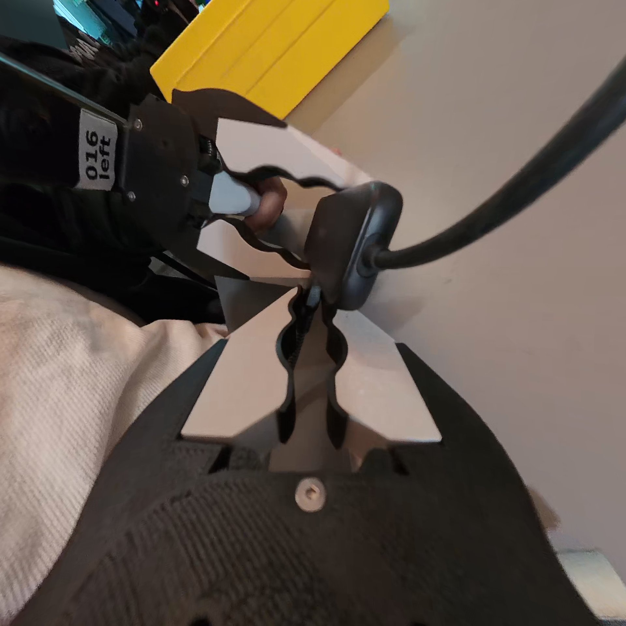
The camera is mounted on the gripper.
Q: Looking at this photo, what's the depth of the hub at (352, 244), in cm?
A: I'd estimate 8.4 centimeters.
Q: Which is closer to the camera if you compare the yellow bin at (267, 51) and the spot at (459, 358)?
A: Going with the spot at (459, 358).
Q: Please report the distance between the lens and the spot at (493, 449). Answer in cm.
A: Around 6.2 centimeters.
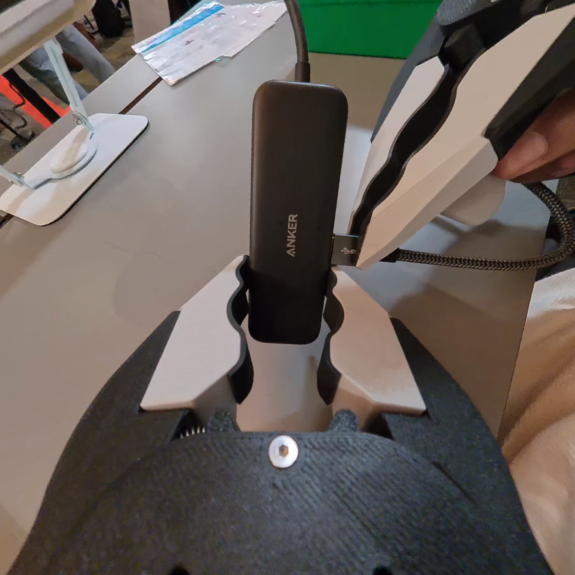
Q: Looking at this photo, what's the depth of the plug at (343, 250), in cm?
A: I'd estimate 12.4 centimeters.
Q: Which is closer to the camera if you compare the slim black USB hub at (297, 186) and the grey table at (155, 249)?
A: Going with the slim black USB hub.
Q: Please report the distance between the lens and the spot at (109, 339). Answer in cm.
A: Around 21.5 centimeters.
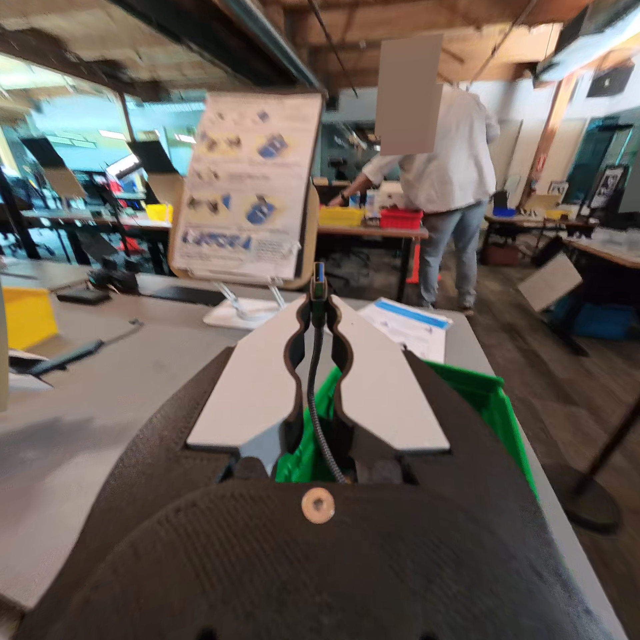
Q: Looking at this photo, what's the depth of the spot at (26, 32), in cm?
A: I'd estimate 448.5 centimeters.
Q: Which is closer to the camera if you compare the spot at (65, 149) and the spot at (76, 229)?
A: Going with the spot at (76, 229).
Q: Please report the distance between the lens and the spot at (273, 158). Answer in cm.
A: Around 59.2 centimeters.
